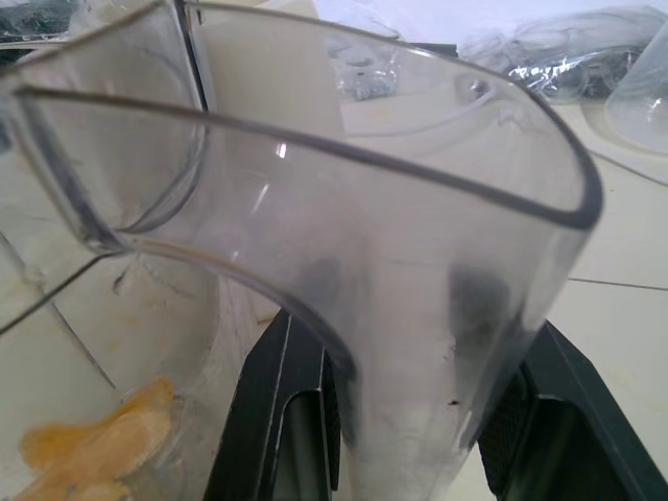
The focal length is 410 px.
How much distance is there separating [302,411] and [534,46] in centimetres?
48.1

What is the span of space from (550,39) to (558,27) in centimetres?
2.9

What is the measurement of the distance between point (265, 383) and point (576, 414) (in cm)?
4.7

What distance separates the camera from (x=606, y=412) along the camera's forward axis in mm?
61

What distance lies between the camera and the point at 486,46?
0.431m

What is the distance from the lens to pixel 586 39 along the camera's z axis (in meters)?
0.412

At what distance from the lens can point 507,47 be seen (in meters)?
0.429

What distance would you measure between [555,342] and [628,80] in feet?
1.429

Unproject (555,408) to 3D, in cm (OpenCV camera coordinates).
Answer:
(3.4, 2.4, 6.2)

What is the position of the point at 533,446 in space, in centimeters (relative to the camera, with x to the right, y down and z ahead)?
(3.2, 3.1, 6.5)

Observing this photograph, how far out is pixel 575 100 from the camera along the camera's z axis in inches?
15.60

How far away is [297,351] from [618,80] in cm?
45.9

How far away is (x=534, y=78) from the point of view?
42.4cm

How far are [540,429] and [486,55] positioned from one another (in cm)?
45.1

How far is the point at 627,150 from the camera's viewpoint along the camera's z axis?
13.22 inches

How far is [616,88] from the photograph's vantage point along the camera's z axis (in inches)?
15.34

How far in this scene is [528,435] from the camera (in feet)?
0.211

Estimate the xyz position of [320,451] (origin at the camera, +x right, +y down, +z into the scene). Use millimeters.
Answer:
(-1, 33, 67)
